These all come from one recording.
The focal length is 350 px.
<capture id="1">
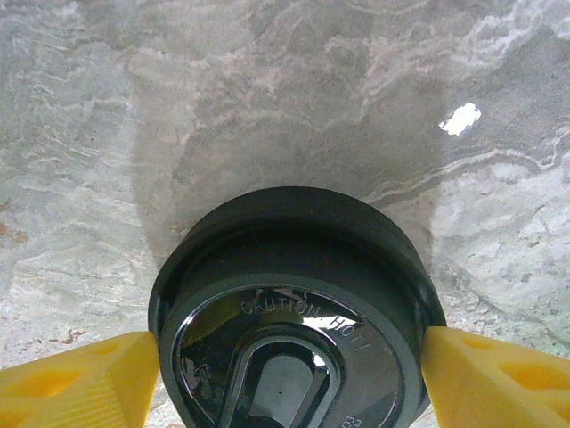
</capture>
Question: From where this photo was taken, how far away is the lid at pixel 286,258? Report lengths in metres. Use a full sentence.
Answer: The z-distance from the camera to the lid at pixel 286,258 is 0.08 meters.

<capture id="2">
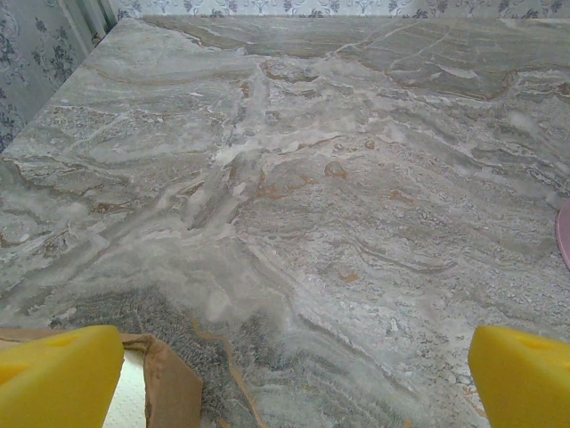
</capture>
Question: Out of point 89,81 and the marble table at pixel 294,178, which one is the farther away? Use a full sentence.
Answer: Between point 89,81 and the marble table at pixel 294,178, the greater distance from the camera belongs to point 89,81.

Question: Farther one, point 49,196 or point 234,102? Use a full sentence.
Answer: Between point 49,196 and point 234,102, the object deeper in the scene is point 234,102.

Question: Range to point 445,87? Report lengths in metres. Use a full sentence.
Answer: The distance between the lens and point 445,87 is 0.27 meters.

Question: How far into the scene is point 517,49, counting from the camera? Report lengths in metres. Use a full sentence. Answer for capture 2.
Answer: Along the camera's viewing axis, point 517,49 is 0.31 meters out.

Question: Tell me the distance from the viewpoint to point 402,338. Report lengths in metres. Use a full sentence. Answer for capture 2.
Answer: Looking through the camera, point 402,338 is about 0.15 meters away.

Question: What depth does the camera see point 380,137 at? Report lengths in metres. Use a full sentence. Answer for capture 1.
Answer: Measured from the camera, point 380,137 is 0.10 meters away.

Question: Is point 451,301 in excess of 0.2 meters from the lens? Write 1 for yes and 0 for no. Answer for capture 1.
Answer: 0

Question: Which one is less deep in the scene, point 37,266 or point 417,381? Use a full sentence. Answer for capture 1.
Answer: Between point 37,266 and point 417,381, the one that comes first in depth is point 417,381.

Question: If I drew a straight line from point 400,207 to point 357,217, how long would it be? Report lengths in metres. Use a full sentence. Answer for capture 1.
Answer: The distance from point 400,207 to point 357,217 is 0.02 meters.

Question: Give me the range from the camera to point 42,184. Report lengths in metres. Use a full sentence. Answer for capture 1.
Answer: The camera's distance to point 42,184 comes out to 0.11 meters.

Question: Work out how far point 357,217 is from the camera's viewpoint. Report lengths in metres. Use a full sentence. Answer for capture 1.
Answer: From the lens, point 357,217 is about 0.09 meters away.

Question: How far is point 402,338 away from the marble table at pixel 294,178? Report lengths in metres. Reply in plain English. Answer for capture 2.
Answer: Straight-line distance, point 402,338 to the marble table at pixel 294,178: 0.11 meters.

